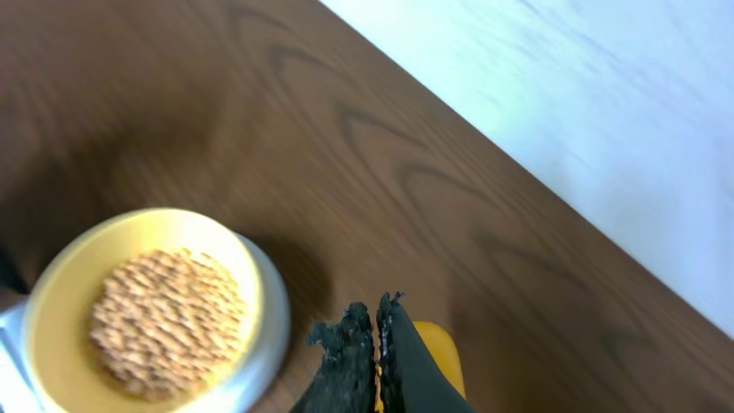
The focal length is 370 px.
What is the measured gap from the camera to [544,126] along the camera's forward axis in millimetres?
361

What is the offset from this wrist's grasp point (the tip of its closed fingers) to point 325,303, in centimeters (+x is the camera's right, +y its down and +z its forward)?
(-3.1, 4.7, 21.2)

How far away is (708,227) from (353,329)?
36.8 centimetres

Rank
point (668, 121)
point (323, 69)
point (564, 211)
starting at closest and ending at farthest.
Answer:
point (668, 121) < point (564, 211) < point (323, 69)

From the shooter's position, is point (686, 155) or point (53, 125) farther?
point (53, 125)

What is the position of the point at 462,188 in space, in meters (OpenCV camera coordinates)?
(0.101, -0.016, 0.380)

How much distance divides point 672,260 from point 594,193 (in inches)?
3.64

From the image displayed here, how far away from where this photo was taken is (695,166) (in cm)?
28.9

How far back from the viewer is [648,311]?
350mm

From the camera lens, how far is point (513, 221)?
0.371 metres

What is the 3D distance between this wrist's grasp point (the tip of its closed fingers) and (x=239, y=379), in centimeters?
18.2

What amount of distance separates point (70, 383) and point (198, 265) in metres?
0.090

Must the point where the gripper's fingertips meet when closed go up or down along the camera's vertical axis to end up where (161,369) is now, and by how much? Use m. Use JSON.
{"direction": "down", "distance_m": 0.064}

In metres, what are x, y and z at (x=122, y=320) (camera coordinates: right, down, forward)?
(-0.149, 0.072, 0.228)

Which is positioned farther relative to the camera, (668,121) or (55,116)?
(55,116)

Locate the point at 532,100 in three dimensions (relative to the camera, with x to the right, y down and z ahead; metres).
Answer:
(0.161, -0.099, 0.353)

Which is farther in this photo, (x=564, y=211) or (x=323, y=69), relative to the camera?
(x=323, y=69)

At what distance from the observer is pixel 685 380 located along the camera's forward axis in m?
0.324

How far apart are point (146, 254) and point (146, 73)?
23.0cm

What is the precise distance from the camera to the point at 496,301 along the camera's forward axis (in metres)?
0.331

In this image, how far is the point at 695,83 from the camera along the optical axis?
10.19 inches

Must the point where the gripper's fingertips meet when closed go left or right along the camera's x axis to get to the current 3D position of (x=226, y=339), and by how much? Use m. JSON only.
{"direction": "left", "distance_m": 0.086}

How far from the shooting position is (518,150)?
40.0 cm

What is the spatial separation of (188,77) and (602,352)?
48.0 cm

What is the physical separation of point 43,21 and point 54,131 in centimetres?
15.1

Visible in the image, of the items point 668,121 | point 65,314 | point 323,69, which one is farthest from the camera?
point 323,69

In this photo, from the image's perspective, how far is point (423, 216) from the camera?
0.359 m
